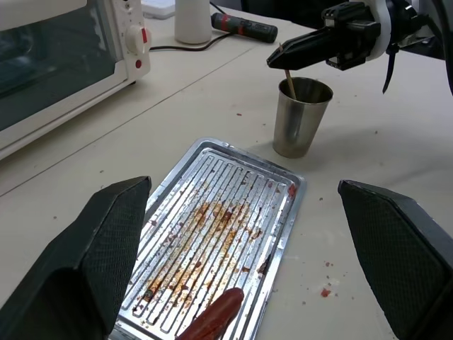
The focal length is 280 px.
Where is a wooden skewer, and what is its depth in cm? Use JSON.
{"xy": [290, 86], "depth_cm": 32.1}
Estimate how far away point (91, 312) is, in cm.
6.3
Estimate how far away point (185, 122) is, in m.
0.383
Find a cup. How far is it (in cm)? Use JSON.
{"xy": [301, 116], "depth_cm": 30.5}
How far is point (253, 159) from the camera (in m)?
0.329
